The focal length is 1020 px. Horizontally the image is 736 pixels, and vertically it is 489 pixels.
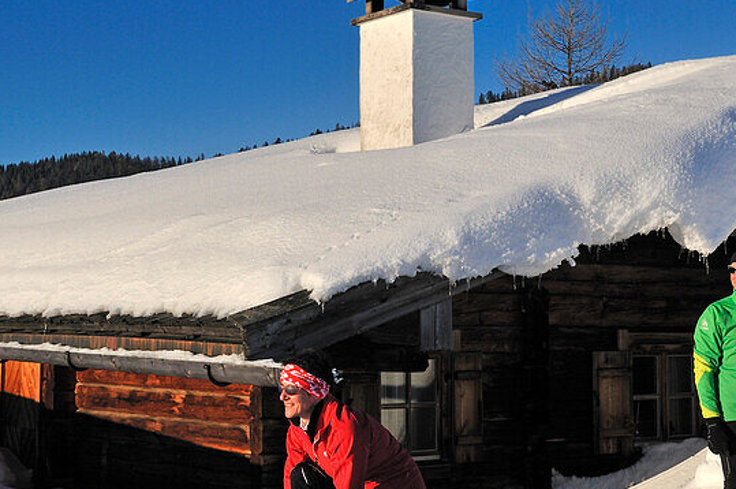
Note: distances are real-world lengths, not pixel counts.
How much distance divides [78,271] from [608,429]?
4.96m

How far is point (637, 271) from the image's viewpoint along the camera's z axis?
9922 mm

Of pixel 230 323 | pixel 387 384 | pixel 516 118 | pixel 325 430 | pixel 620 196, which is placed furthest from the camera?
pixel 516 118

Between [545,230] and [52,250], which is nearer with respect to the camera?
[545,230]

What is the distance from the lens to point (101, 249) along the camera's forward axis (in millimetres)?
9084

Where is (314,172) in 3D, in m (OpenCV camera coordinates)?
(-0.53, -0.72, 10.17)

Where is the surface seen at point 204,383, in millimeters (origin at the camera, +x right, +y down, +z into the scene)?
(-1276, 1078, 8153)

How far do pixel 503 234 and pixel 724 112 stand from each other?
8.66ft

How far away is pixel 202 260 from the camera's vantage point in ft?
24.2

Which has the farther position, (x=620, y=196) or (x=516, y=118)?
(x=516, y=118)

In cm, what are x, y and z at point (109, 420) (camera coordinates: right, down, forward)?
(-225, 153, 919)

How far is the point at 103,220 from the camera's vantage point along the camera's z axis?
10646 millimetres

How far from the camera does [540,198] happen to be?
7299mm

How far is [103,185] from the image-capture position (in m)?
18.9

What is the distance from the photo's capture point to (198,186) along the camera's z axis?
11942 millimetres

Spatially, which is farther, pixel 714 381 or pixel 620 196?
pixel 620 196

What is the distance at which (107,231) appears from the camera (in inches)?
385

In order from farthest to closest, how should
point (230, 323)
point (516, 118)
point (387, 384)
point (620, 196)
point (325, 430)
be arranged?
1. point (516, 118)
2. point (387, 384)
3. point (620, 196)
4. point (230, 323)
5. point (325, 430)

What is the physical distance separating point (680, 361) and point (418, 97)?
399 centimetres

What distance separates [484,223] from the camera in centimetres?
689

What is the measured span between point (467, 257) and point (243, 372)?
161 cm

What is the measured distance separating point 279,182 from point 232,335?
13.8 feet

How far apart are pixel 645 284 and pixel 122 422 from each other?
5.07 m
